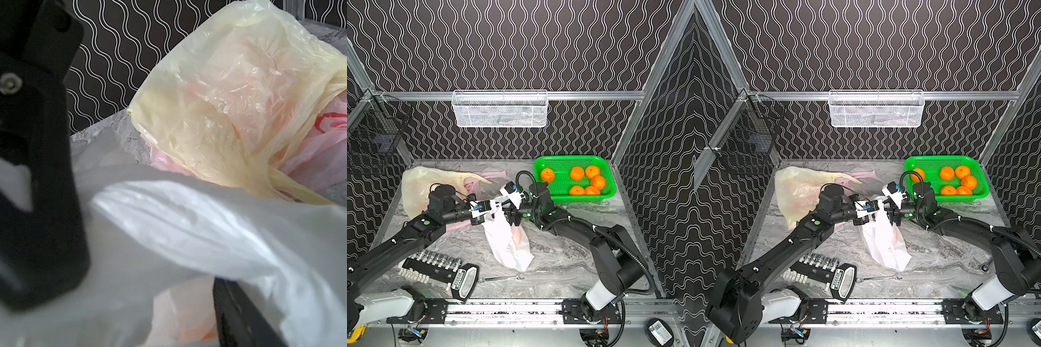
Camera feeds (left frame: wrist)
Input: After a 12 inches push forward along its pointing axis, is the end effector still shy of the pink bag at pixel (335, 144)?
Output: nope
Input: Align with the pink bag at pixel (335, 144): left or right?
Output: The answer is right.
